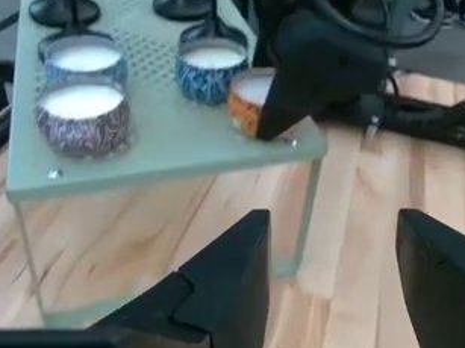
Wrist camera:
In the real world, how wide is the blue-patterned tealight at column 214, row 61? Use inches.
approximately 2.1in
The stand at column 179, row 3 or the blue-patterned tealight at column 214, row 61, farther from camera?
the stand
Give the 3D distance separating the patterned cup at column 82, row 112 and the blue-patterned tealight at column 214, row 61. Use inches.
approximately 4.6in
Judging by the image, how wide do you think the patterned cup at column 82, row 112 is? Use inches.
approximately 2.4in
